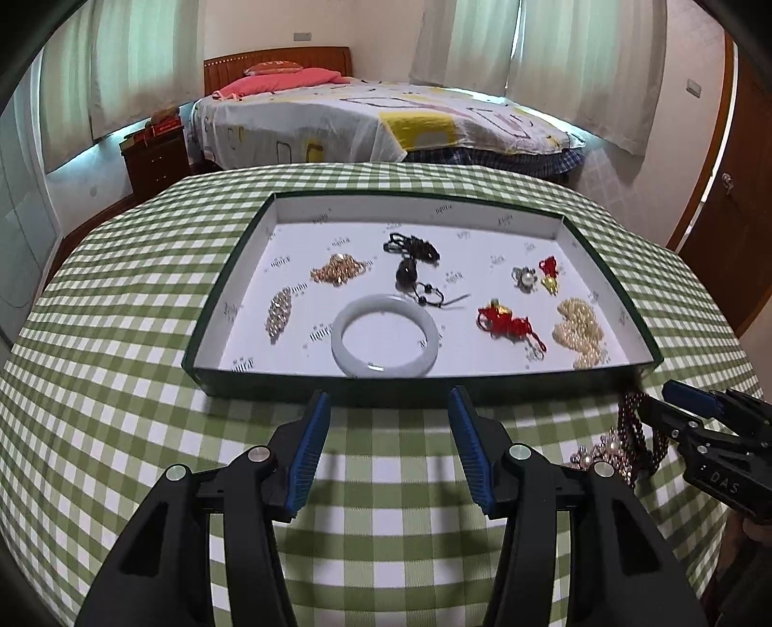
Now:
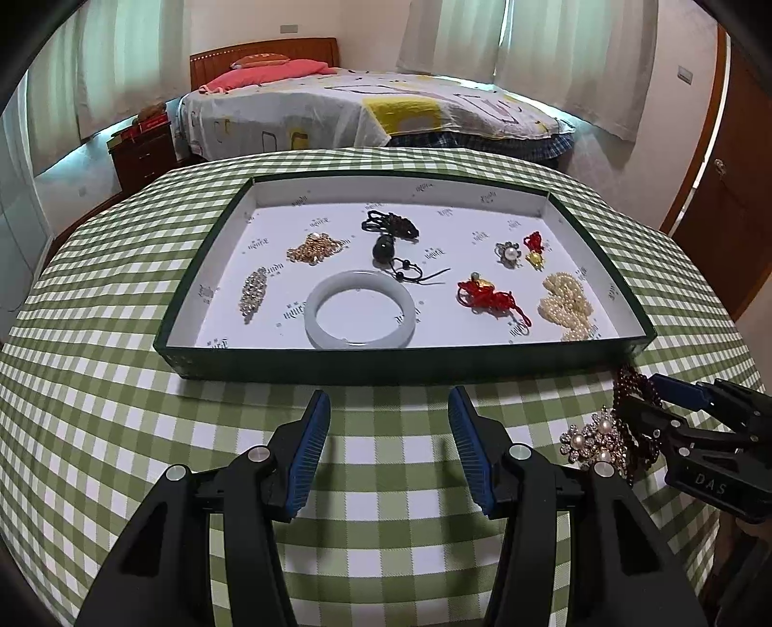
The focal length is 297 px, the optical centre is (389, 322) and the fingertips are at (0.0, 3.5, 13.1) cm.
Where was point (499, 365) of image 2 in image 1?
[516, 391]
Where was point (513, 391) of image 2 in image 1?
[528, 414]
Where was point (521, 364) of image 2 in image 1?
[536, 391]
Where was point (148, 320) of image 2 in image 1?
[169, 334]
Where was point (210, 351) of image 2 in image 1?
[237, 371]
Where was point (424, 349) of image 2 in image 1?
[447, 377]
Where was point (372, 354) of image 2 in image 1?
[398, 380]
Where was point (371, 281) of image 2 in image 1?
[395, 305]
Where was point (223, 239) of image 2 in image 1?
[247, 255]
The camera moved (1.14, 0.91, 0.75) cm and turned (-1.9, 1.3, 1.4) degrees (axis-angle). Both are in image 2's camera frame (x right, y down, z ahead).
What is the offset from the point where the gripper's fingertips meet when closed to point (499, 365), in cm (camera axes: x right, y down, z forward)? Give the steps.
Same point in image 1: (516, 391)
Lens distortion: too large to triangulate
Estimated depth ≈ 15.2 cm
Right of the camera ≈ 5.9 cm
Down from the camera ≈ 2.3 cm
Offset = (right, down, depth) - fingertips = (5.9, 2.3, 15.2) - (0.0, 3.5, 13.1) = (5.9, -1.2, 2.1) cm
Between the fingers? no
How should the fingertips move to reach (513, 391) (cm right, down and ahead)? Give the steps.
Same point in image 1: (528, 414)
Lens distortion: too large to triangulate
Estimated depth ≈ 16.2 cm
Right of the camera ≈ 7.3 cm
Down from the camera ≈ 4.1 cm
Offset = (right, down, depth) - fingertips = (7.3, 4.1, 16.2) - (0.0, 3.5, 13.1) = (7.3, 0.6, 3.1) cm
Between the fingers? no
